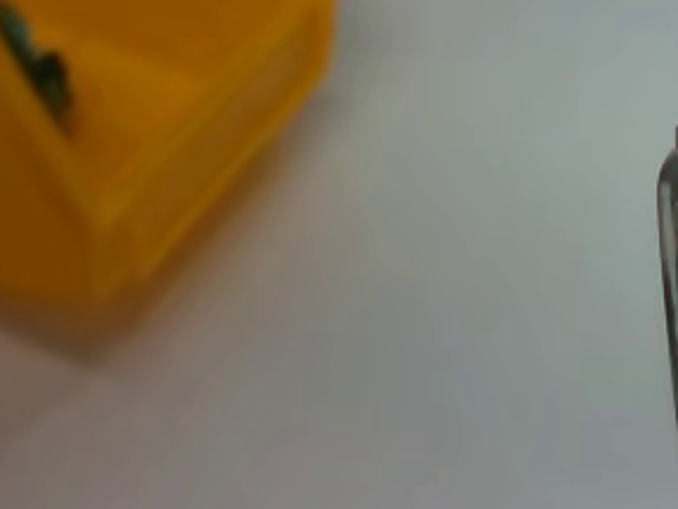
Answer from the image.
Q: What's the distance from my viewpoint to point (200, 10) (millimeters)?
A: 468 mm from the camera.
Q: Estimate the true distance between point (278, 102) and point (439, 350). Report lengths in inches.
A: Around 3.7 in, point to point.
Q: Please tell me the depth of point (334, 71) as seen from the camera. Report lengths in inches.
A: 20.1 in, roughly.
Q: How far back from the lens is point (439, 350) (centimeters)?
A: That's 41.9 cm.
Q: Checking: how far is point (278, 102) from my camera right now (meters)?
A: I'd estimate 0.442 m.
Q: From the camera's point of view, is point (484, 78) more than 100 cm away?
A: no
